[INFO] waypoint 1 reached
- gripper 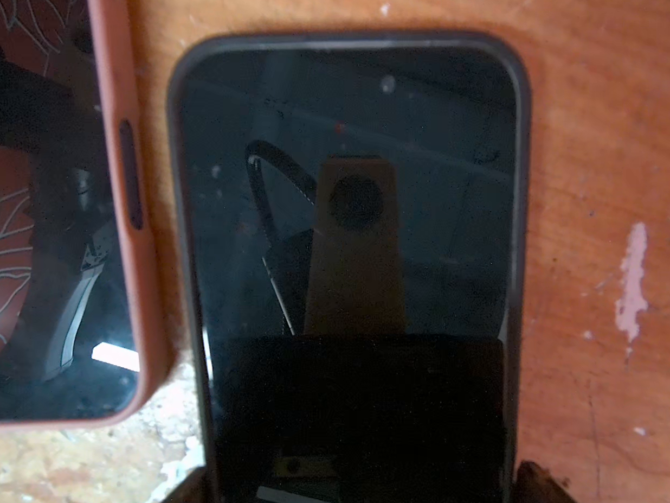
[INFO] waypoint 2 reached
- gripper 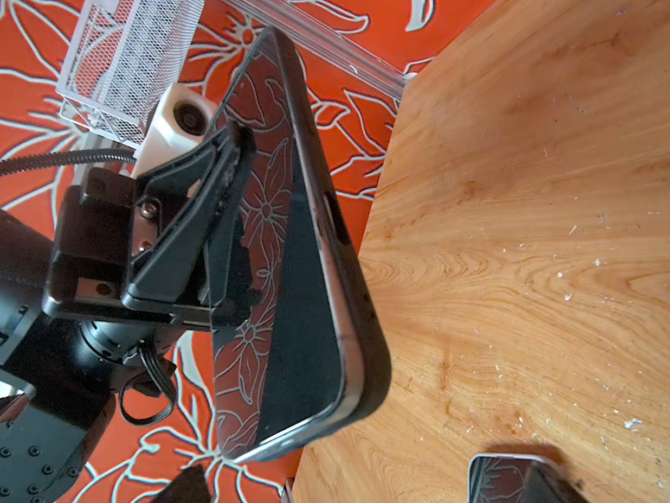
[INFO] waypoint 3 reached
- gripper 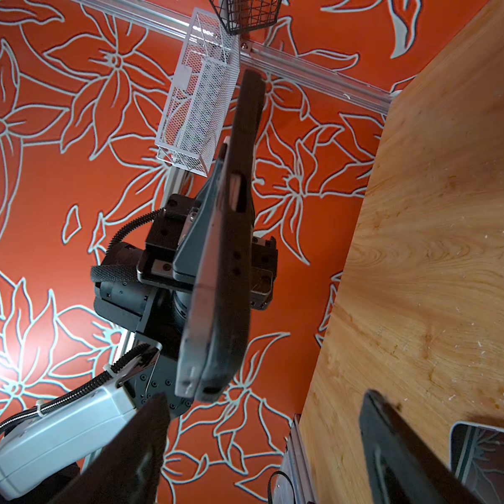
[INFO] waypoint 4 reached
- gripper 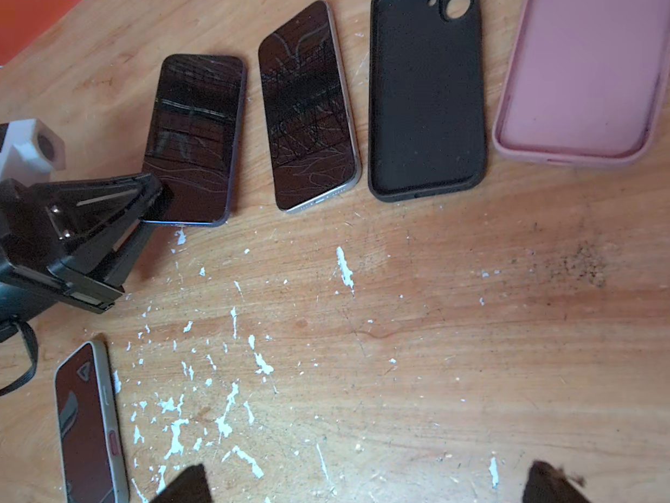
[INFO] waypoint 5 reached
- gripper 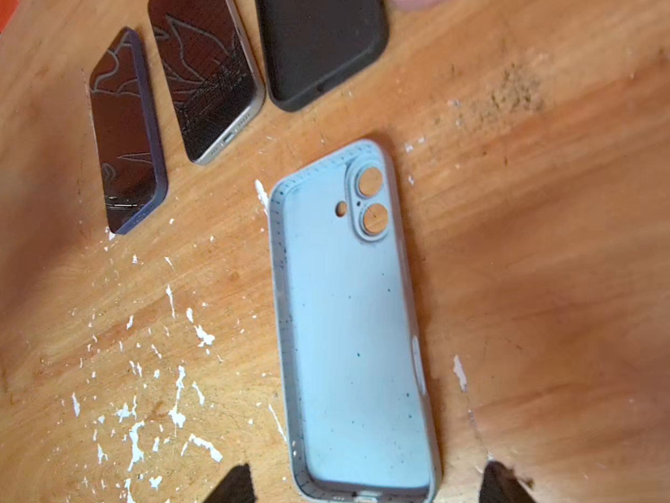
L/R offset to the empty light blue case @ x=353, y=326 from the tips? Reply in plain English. The sideways correction needed to align the end effector with the empty light blue case @ x=353, y=326 is 0.5 cm left.
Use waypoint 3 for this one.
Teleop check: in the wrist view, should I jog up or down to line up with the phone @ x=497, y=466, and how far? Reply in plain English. In the gripper frame, the vertical correction needed to align with the phone @ x=497, y=466 is 12.3 cm down.
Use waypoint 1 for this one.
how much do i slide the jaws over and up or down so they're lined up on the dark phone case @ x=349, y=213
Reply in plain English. The gripper is lined up with the dark phone case @ x=349, y=213 once it moves 0.3 cm left and 6.2 cm up.
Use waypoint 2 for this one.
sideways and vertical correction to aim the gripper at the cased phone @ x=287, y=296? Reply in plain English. Lining up the fingers on the cased phone @ x=287, y=296 means moving them 2.3 cm left and 3.0 cm up.
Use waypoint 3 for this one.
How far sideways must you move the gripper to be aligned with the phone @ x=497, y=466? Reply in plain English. The lateral offset of the phone @ x=497, y=466 from the gripper fingertips is 15.7 cm right.
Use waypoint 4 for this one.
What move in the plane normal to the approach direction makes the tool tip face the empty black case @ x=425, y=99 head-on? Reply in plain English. To center the empty black case @ x=425, y=99 on the tool axis, the gripper moves 4.0 cm right and 7.6 cm up.
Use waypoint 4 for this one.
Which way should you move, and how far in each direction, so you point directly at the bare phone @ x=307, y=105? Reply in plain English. In the wrist camera view, aligning the jaws with the bare phone @ x=307, y=105 takes a move of 4.1 cm left and 7.0 cm up.
